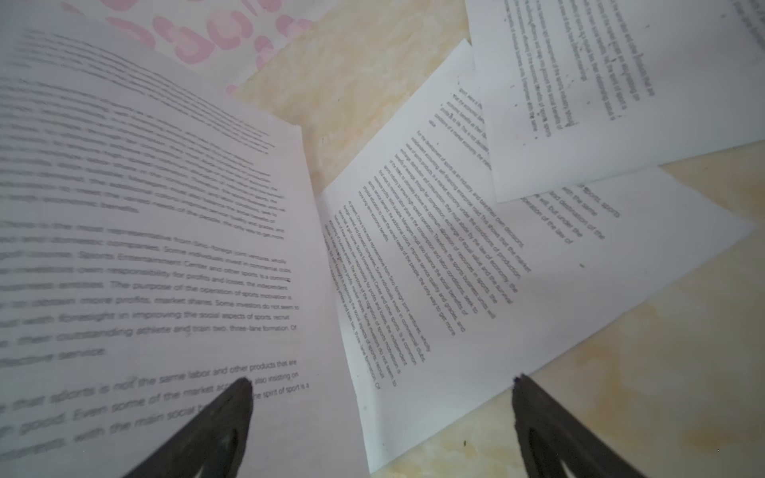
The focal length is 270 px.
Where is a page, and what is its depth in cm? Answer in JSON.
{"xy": [474, 284], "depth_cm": 17.0}
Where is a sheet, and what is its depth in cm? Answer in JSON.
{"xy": [620, 87], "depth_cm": 15.9}
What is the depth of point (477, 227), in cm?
17.9
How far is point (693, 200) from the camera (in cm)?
12.9
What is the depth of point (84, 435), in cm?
10.1
